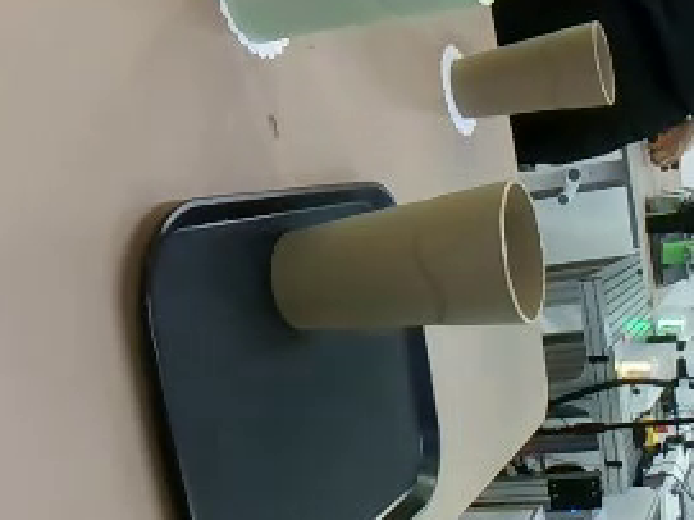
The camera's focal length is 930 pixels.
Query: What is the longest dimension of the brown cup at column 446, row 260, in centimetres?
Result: My estimate is 16.9 centimetres.
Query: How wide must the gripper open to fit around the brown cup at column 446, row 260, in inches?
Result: About 2.8 inches, judging by the image.
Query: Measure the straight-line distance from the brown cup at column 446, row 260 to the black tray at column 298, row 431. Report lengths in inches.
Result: Around 6.2 inches.
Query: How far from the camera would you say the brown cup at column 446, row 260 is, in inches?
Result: Roughly 20.5 inches from the viewpoint.
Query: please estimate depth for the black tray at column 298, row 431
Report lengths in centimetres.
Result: Roughly 59.4 centimetres from the viewpoint.
